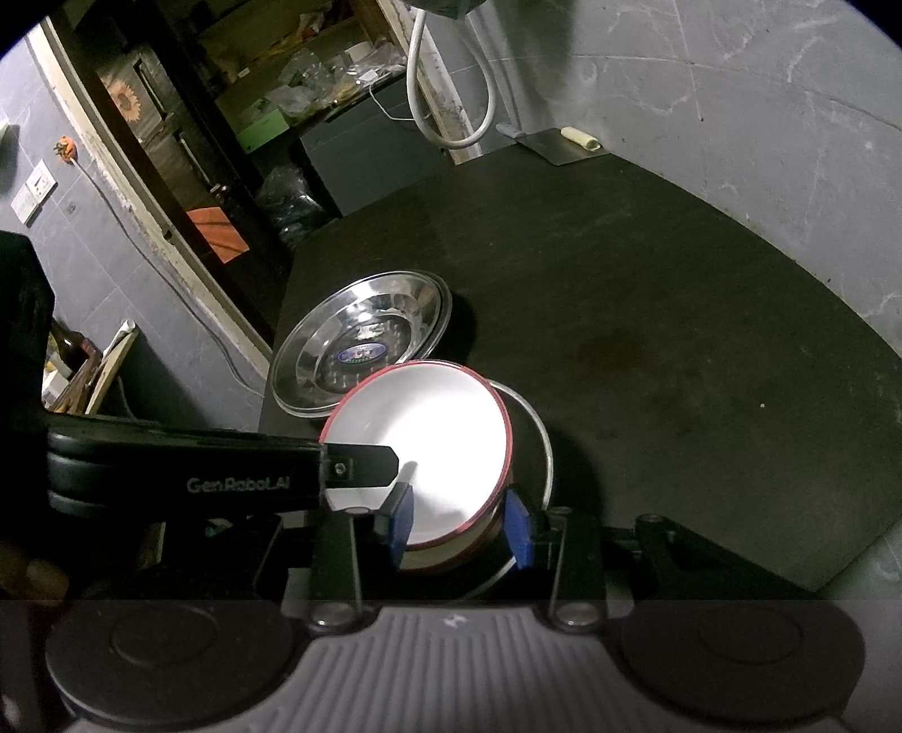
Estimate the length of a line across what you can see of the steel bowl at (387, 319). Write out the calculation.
Real size ≈ 16.3 cm
Edges: (272, 390), (446, 285)
Size in the image = sqrt((446 - 272)^2 + (390 - 285)^2) = 203 px
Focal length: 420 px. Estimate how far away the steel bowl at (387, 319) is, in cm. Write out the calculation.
Distance from the camera = focal length * real size / size in the image = 420 * 16.3 / 203 = 33.7 cm
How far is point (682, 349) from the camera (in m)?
0.235
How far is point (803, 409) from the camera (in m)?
0.175
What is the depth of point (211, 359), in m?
0.998
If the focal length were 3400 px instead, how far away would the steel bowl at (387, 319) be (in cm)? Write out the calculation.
Distance from the camera = focal length * real size / size in the image = 3400 * 16.3 / 203 = 273.0 cm
